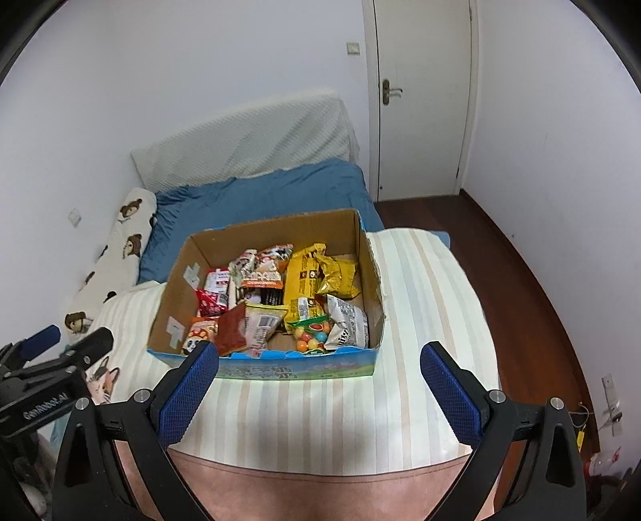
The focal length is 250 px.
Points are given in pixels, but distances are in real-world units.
Give an estimate of the distance between point (500,348) and point (454,445).
=> 110.3 cm
Say which is nearer to the lens: point (335,112) or point (243,281).
=> point (243,281)
Depth to point (500,348), please.
=> 102.3 cm
Looking at this photo, what's the depth of point (454,445)?
=> 24.8 cm
So how far away from us is point (503,272) in this picture?
=> 134.0 cm
checking depth order, point (142,136) or point (264,367) nearer the camera?
=> point (264,367)
How far is it from point (142,136) over to point (335,112)?
=> 132.1 cm
